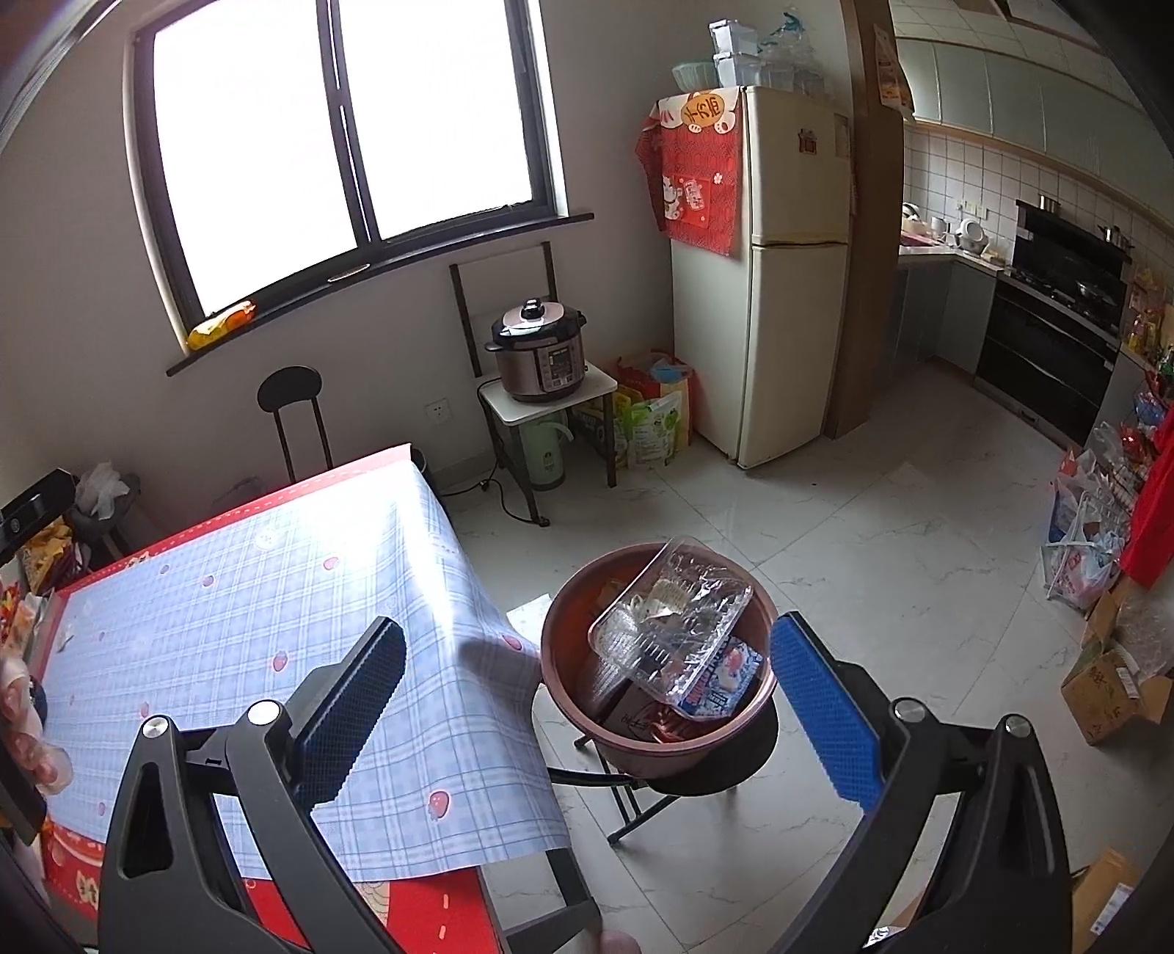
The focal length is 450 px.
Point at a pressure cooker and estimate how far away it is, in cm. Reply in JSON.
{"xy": [536, 346], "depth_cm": 124.1}
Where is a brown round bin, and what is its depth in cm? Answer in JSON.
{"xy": [572, 614], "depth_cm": 51.1}
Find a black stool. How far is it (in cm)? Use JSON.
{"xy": [291, 385], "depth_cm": 111.6}
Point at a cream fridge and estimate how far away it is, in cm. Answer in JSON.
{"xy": [756, 316], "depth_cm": 126.8}
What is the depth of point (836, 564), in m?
1.30
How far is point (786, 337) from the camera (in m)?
1.36
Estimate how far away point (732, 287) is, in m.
1.30
